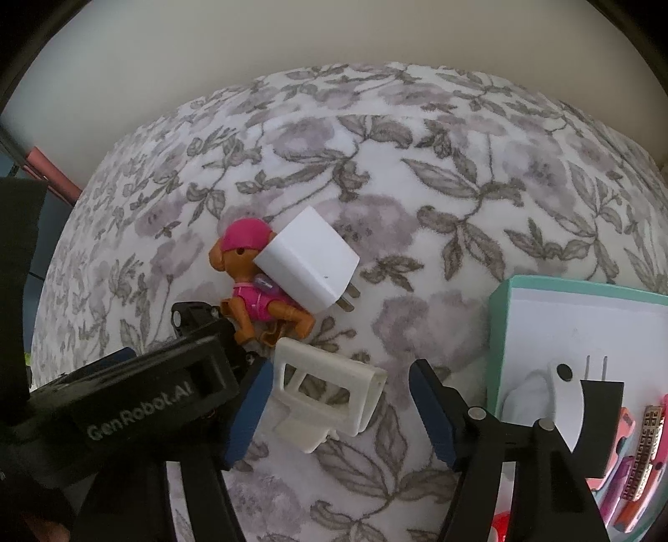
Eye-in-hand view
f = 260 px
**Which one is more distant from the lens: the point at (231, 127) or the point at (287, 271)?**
The point at (231, 127).

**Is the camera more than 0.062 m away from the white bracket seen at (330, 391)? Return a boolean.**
True

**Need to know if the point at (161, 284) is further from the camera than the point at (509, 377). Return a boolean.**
True

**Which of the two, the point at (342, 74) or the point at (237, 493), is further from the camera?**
The point at (342, 74).

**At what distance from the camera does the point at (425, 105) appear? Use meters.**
Around 0.189 m.

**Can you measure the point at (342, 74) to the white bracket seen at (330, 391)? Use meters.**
Around 0.348 m.

